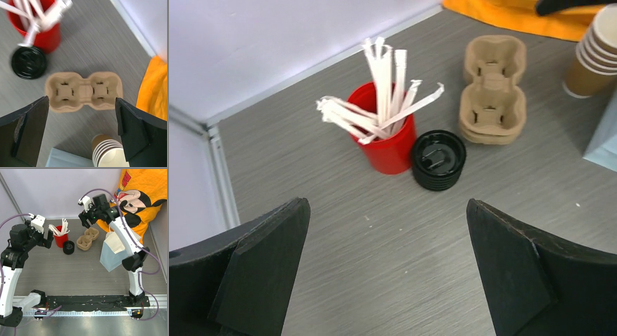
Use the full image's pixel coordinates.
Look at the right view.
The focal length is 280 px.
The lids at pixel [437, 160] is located 0.327 meters from the end effector's fingertips.
